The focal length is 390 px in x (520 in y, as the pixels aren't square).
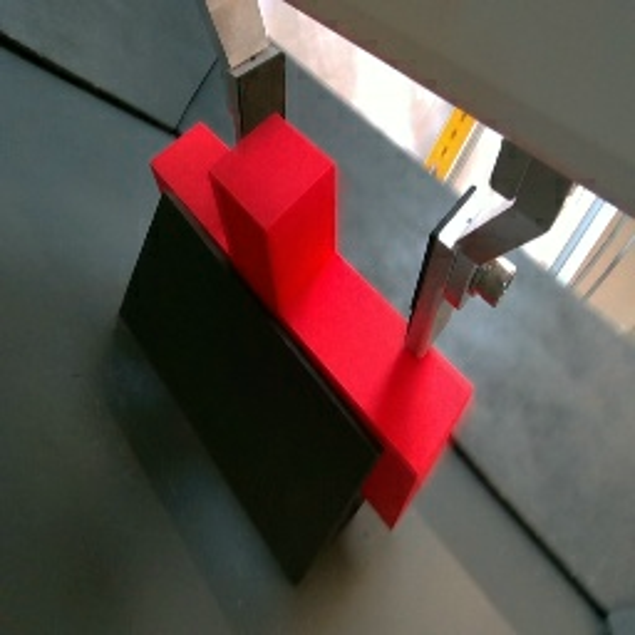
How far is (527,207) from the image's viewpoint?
0.285ft

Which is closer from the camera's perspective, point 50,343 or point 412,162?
point 50,343

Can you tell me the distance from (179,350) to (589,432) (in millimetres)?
346

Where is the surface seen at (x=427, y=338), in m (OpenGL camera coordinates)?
(0.039, -0.005, -0.127)

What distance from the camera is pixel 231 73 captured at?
0.446ft

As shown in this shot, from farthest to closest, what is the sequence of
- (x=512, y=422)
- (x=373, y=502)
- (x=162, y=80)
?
(x=162, y=80)
(x=512, y=422)
(x=373, y=502)

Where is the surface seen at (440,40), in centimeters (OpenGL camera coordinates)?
(2.1, 3.4, -6.3)

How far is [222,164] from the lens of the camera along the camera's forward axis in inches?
5.06

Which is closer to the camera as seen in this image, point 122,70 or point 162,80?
point 122,70

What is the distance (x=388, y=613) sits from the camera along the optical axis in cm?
15.3

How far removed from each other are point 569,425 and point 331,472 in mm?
301

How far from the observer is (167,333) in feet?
0.534

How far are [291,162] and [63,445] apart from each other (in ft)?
0.318

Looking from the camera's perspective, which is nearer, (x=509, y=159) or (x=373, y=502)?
(x=509, y=159)

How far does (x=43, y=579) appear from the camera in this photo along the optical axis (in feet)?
0.300

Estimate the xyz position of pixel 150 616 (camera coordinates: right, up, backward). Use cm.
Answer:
(-4.2, -5.8, -10.0)

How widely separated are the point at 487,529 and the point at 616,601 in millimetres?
111

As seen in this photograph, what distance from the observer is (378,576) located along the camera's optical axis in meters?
0.165

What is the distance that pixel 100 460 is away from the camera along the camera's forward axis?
12.2 cm

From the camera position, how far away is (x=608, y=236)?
0.482 meters

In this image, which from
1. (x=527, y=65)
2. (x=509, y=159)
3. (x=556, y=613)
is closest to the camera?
(x=527, y=65)

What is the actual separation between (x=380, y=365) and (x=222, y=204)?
0.224ft

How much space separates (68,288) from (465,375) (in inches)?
12.22
